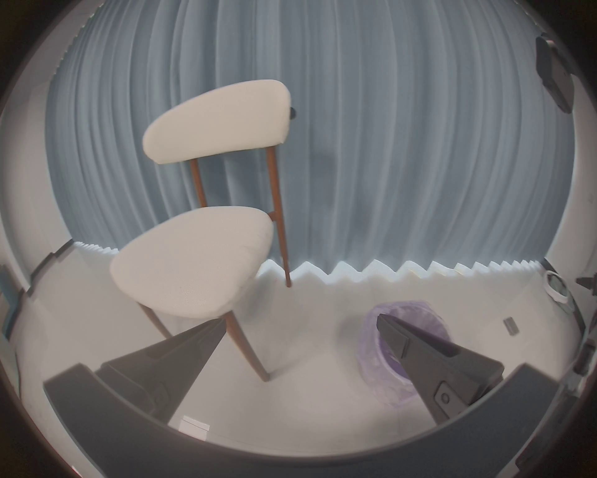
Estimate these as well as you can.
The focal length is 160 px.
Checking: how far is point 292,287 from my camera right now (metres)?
approx. 0.764 m
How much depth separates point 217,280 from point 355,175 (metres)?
approx. 0.396 m
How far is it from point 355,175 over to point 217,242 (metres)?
approx. 0.568 m
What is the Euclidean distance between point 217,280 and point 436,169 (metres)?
approx. 0.758 m
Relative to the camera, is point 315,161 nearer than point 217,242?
no
